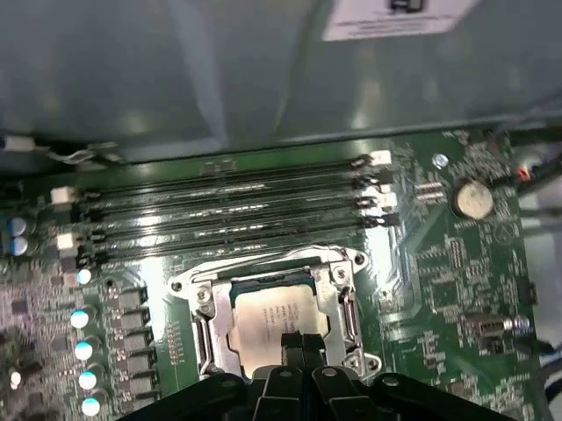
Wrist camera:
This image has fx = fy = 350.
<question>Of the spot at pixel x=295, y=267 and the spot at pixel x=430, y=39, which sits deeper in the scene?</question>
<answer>The spot at pixel x=295, y=267</answer>
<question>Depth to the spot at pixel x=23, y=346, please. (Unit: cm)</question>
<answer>About 16.7 cm</answer>
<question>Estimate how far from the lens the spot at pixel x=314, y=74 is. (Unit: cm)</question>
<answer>About 9.9 cm</answer>
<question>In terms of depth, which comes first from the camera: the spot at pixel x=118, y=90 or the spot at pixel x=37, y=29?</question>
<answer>The spot at pixel x=37, y=29</answer>
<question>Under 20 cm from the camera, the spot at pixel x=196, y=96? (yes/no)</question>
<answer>Yes</answer>
